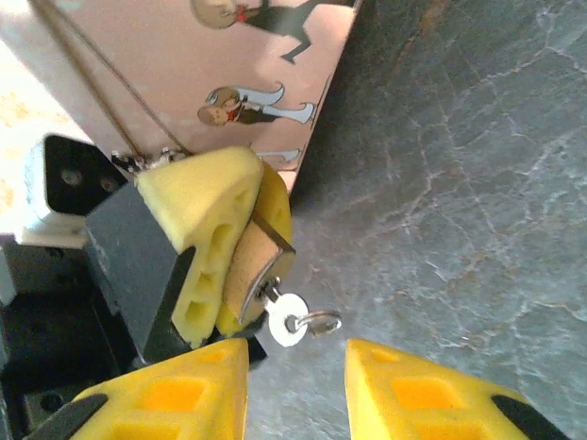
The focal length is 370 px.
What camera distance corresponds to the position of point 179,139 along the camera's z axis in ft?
0.438

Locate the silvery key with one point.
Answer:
(289, 322)

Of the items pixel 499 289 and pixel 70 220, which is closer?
pixel 499 289

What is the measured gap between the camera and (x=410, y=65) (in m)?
0.165

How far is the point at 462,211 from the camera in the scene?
5.32 inches

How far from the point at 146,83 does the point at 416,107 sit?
0.112 m

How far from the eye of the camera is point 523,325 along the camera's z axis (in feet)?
0.369

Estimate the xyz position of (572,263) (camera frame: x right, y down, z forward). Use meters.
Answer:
(0.078, 0.012, 0.101)

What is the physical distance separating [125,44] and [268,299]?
0.081 meters

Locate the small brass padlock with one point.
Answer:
[247,273]

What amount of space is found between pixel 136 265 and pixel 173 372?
0.051m

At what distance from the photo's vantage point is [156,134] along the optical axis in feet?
0.422

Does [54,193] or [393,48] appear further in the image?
[393,48]

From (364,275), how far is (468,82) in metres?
0.098

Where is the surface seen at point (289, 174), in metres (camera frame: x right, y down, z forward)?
(-0.002, -0.022, 0.177)

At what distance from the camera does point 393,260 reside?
167mm

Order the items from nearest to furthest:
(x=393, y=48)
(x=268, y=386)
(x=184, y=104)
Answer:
(x=184, y=104), (x=393, y=48), (x=268, y=386)

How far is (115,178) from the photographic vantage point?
0.601ft

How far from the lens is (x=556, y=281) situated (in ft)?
0.343
